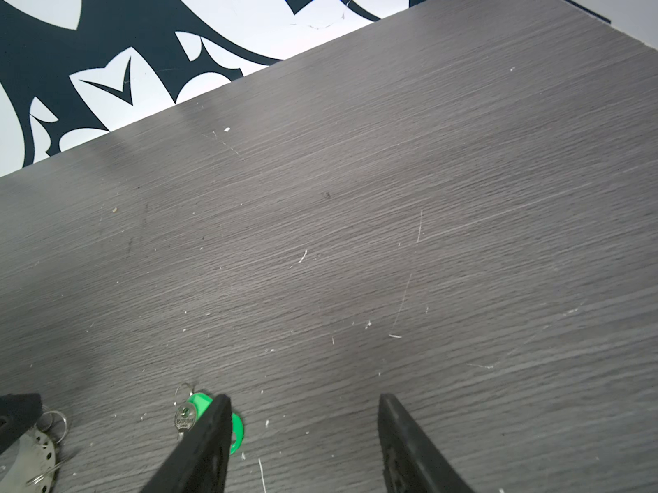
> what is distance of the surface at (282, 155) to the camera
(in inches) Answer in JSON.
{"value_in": 11.6}
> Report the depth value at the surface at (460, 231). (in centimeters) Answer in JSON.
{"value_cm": 21.1}
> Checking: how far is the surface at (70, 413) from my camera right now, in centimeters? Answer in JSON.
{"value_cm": 19.4}
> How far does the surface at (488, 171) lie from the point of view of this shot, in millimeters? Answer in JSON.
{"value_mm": 234}
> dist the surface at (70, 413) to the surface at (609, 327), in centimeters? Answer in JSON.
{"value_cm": 36.3}
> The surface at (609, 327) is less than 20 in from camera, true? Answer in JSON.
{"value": true}
